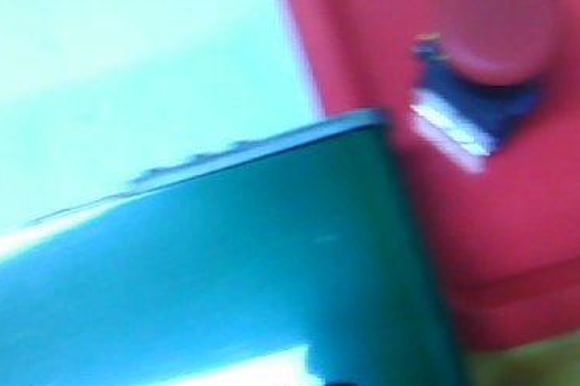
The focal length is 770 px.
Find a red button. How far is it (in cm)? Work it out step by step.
Location: (499, 16)
Edges: (439, 29), (561, 9)
Size in the image = √((561 - 439)² + (29 - 9)²) = 124 px
Real size ≈ 3.4 cm
Depth = focal length × real size / size in the image = 770 × 3.4 / 124 = 21.1 cm
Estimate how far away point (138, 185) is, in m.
0.227
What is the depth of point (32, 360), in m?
0.222
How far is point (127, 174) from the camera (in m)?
0.304
